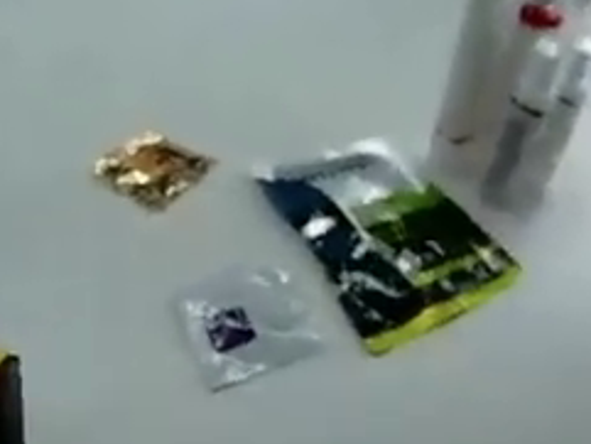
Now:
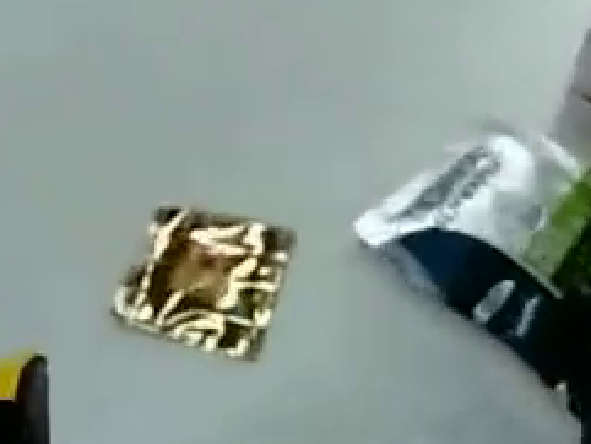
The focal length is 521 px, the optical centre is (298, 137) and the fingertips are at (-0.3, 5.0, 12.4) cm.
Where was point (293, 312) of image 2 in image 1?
[195, 197]
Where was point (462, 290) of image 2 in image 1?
[300, 216]
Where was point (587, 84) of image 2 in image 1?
[443, 125]
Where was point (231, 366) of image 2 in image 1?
[144, 209]
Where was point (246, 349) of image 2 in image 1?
[157, 205]
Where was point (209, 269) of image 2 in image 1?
[157, 164]
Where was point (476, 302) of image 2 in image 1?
[306, 224]
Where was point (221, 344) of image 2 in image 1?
[144, 199]
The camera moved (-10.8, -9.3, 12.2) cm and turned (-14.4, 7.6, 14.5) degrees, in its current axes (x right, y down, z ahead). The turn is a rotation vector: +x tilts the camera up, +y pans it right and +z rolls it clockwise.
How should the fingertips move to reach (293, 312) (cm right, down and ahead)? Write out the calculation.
Match in image 1: (195, 197)
Lens distortion: small
Corrected for the turn = (195, 197) rotated by (14.4, -7.6, -14.5) degrees = (124, 100)
Shift in y = 100 - 312 = -212 px
Pixels from centre = 100 - 137 = -37 px
Depth = (focal length * move down - pixels from centre * move ahead) / shift = (521 * (-9.3) - (-37) * 12.2) / (-212) = (-4845.3 - (-451.4)) / (-212) = -4393.9 / (-212) = 20.7 cm
Right of the camera ~ -0.2 cm
Down from the camera ~ 7.3 cm
From the fingertips = (right, down, depth) - fingertips = (-0.2, 7.3, 20.7) - (-0.3, 5.0, 12.4) = (0.1, 2.3, 8.3) cm
Is that point where the fingertips would close? no
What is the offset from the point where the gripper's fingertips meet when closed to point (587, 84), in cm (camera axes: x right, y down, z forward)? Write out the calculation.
Match in image 1: (443, 125)
Lens distortion: too large to triangulate
Depth by eye ~ 23.2 cm
Right of the camera ~ 14.5 cm
Down from the camera ~ -2.7 cm
From the fingertips = (right, down, depth) - fingertips = (14.5, -2.7, 23.2) - (-0.3, 5.0, 12.4) = (14.8, -7.7, 10.8) cm
Is that point where the fingertips would close? no
